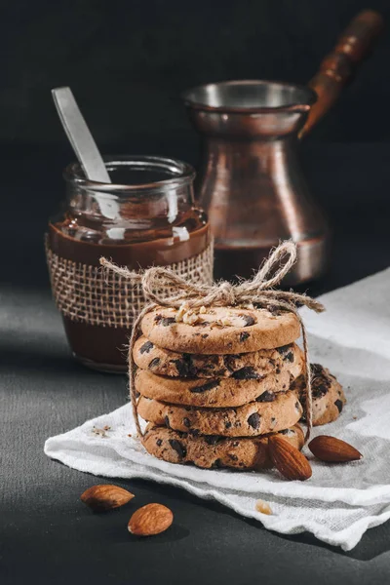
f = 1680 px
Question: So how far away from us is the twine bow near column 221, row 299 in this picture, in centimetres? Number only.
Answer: 71.5

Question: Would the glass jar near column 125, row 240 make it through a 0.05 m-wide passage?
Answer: no

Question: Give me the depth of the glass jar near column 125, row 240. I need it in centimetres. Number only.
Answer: 78.0

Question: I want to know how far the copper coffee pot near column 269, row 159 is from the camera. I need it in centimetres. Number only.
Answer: 88.3

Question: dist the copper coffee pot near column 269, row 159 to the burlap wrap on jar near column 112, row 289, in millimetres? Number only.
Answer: 142

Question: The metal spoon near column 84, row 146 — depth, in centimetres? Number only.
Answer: 80.2

